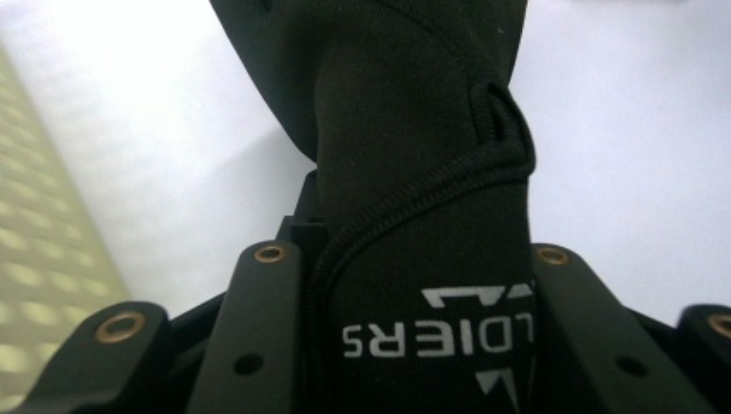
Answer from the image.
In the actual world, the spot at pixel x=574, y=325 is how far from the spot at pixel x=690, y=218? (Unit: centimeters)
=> Somewhere around 15.5 cm.
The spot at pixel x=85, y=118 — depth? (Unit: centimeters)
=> The depth is 20.2 cm.
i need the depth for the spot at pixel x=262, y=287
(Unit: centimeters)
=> Somewhere near 7.0 cm.
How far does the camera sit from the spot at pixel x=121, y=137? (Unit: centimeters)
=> About 19.7 cm.
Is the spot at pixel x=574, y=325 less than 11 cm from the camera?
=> Yes
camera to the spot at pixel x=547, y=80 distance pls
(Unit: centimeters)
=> Its depth is about 19.2 cm.
